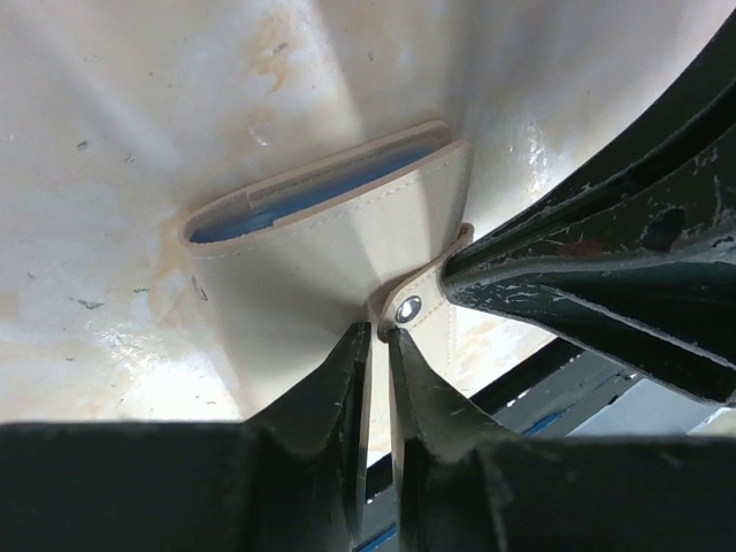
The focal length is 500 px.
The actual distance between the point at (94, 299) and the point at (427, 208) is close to 3 in.
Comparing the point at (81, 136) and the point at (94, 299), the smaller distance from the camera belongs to the point at (81, 136).
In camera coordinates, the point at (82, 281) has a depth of 4 in.
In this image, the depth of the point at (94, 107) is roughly 4 in.
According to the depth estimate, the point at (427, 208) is 5 in from the camera.
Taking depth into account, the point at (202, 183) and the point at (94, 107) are 1 in apart.
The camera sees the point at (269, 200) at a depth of 5 in.
